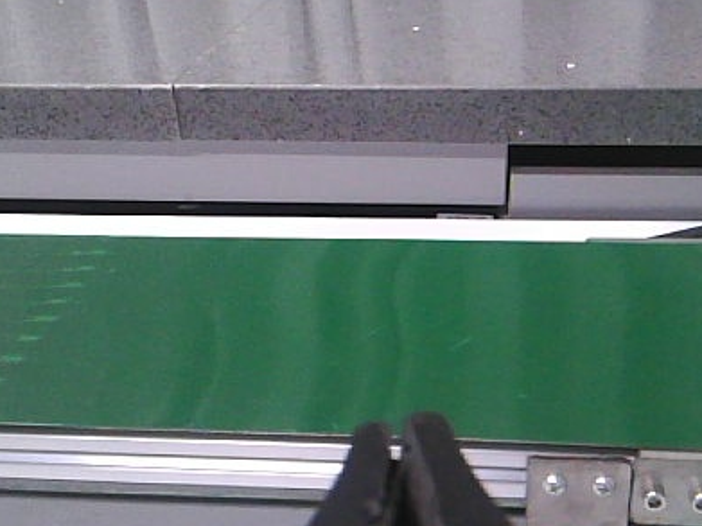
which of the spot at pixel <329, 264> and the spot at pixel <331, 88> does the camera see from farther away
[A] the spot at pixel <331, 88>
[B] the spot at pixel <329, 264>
[A] the spot at pixel <331, 88>
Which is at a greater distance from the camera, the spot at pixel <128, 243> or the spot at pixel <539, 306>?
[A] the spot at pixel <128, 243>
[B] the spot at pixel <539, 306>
[A] the spot at pixel <128, 243>
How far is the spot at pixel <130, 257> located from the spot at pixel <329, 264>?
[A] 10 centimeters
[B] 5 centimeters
[A] 10 centimeters
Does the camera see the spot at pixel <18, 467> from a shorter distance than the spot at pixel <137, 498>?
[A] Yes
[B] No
[A] Yes
